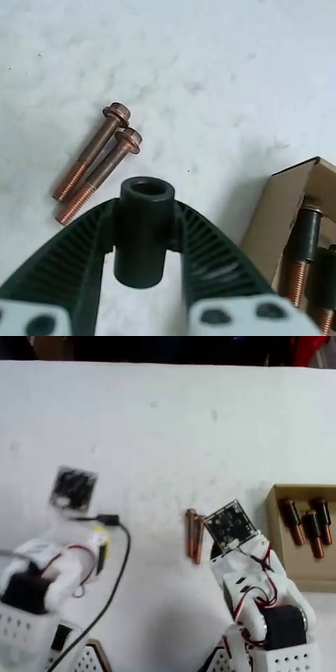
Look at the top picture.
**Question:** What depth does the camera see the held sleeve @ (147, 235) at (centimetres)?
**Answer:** 12.0 centimetres

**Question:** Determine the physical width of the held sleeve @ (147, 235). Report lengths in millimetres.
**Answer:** 22 millimetres

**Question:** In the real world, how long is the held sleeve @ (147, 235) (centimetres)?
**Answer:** 4.2 centimetres

